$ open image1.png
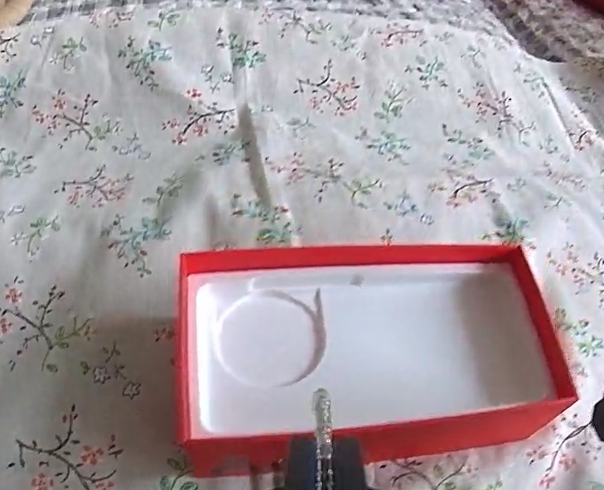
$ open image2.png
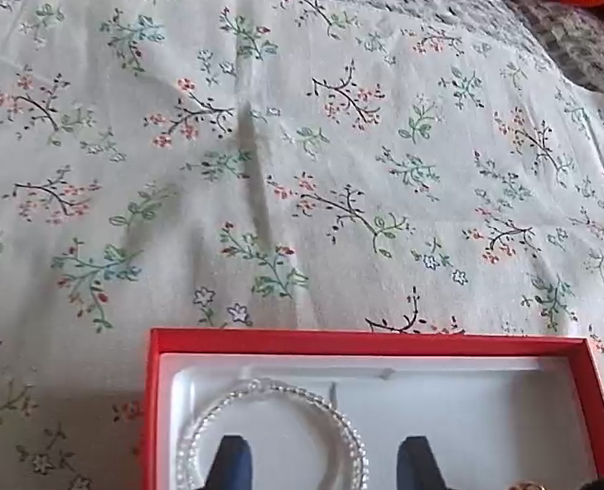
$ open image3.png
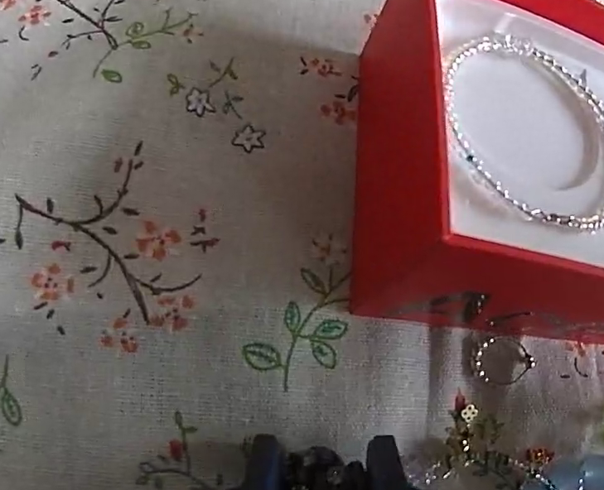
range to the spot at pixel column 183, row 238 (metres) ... 0.131
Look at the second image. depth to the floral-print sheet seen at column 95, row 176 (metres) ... 0.282
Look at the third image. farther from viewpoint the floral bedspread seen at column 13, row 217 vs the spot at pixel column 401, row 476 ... floral bedspread seen at column 13, row 217
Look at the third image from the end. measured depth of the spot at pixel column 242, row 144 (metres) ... 0.385
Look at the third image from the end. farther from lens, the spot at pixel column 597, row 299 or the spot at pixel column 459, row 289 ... spot at pixel column 597, row 299
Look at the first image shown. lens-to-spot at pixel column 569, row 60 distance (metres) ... 0.553
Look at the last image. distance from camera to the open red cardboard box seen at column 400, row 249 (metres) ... 0.101
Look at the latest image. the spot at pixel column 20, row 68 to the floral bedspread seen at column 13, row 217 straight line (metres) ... 0.054
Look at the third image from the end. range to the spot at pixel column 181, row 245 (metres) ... 0.299
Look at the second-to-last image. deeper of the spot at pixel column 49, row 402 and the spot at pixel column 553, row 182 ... spot at pixel column 553, row 182
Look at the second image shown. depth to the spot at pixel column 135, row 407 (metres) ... 0.196
